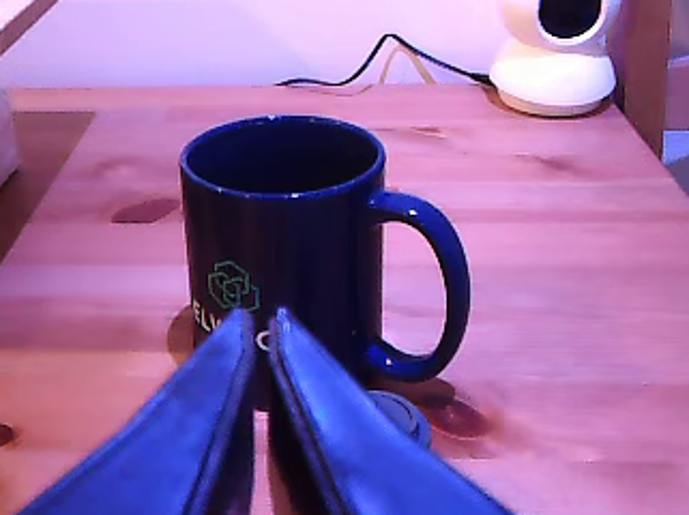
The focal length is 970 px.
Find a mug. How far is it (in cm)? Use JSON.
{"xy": [288, 204], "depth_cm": 35.8}
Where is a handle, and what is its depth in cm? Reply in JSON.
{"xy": [404, 207], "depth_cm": 37.4}
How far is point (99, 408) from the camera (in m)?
0.411
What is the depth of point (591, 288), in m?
0.483
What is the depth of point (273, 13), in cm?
73.1
